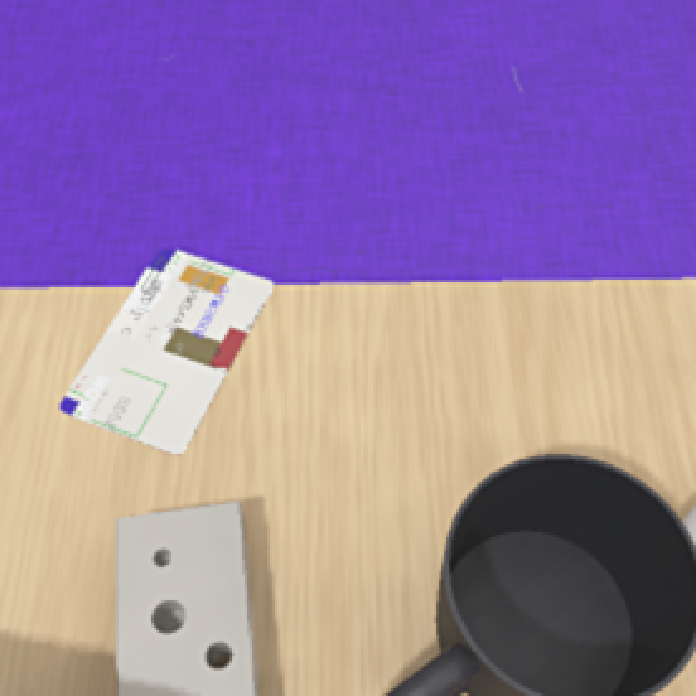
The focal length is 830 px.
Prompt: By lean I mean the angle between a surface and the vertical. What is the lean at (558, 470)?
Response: ~4 deg

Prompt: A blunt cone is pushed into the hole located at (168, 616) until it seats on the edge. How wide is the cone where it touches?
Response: ~1.1 cm

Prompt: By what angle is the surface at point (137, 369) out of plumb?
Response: ~90 deg

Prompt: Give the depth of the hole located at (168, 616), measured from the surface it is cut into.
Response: ~1.3 cm

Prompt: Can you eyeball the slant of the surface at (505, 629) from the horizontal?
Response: ~0 deg

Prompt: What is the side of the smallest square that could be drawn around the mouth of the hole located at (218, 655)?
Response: ~0.8 cm

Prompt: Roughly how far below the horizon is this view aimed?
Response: ~58 deg

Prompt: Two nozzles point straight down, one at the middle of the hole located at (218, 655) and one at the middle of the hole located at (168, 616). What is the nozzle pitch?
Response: ~2.0 cm

